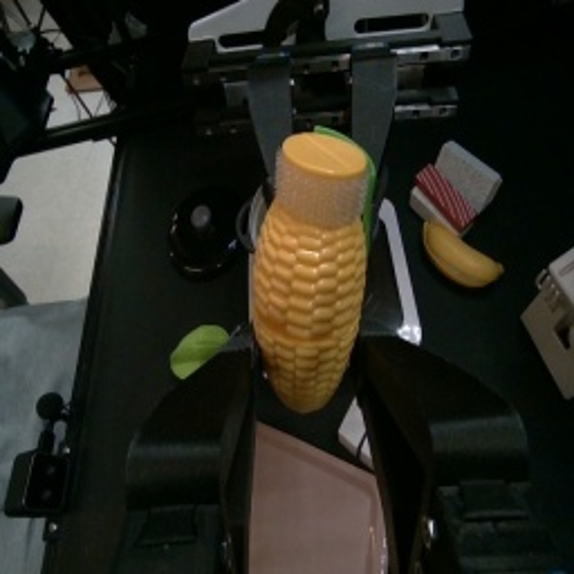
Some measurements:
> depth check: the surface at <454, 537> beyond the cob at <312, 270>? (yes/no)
no
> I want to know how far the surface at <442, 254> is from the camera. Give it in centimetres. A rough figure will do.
41 centimetres
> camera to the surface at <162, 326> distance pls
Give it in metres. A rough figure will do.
0.46 metres
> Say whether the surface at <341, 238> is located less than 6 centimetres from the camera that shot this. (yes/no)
no
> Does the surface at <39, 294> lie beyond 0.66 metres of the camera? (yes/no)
yes
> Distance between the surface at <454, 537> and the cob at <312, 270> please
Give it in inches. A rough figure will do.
2 inches
